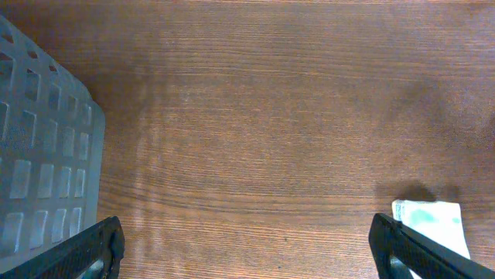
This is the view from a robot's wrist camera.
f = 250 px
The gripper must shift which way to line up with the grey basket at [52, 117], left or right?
left
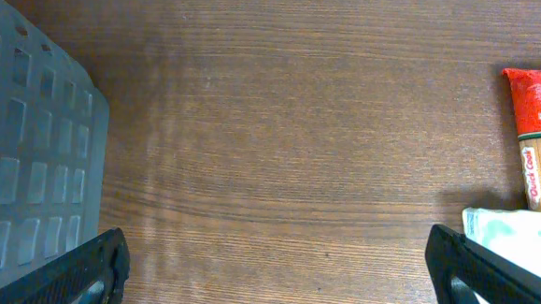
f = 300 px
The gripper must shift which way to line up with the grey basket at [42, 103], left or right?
left
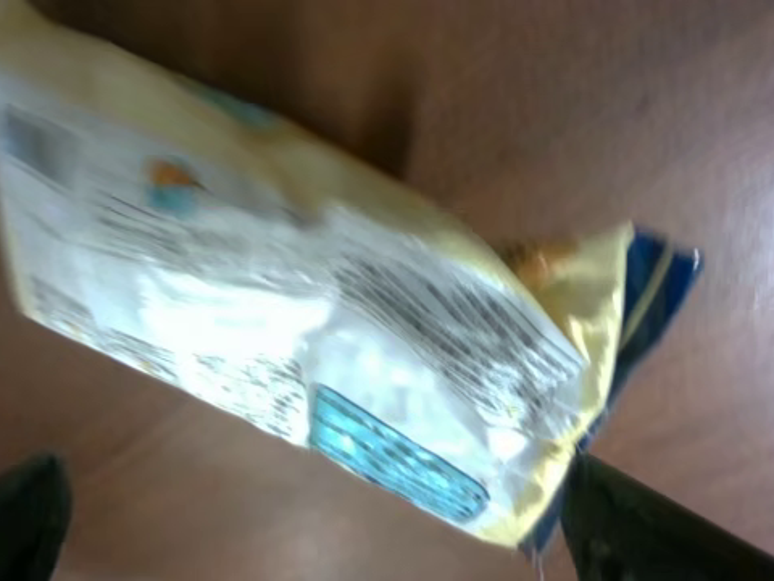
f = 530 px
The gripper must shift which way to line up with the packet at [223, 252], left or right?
left
